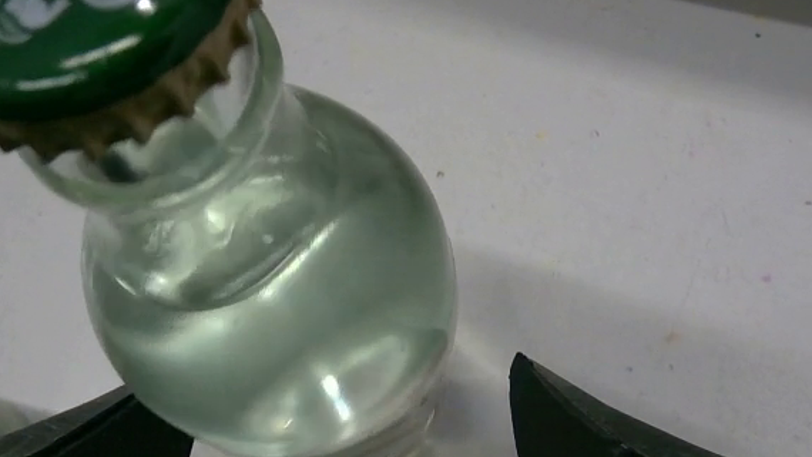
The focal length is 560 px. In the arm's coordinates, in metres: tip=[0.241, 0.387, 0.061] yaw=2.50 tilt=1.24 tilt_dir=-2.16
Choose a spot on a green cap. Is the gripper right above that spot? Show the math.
Green cap: at (24, 43)
Going straight down, the gripper lands at: (379, 406)
Error right in the picture ~ -0.007 m
Error up in the picture ~ 0.001 m
Picture right, in the arm's axes = (cos(yaw), sin(yaw)) = (cos(2.50), sin(2.50)) = (-0.801, 0.598)
Picture up, in the arm's axes = (-sin(yaw), cos(yaw)) = (-0.598, -0.801)
Move = error right * picture right + error up * picture up = -0.007 * (-0.801, 0.598) + 0.001 * (-0.598, -0.801) = (0.005, -0.005) m
Target = tip + move = (0.241, 0.387) + (0.005, -0.005) = (0.246, 0.382) m
Length of the move = sqrt(0.005**2 + (-0.005)**2) = 0.007 m
Lined up (within 0.02 m)? 0.007 < 0.02, so yes
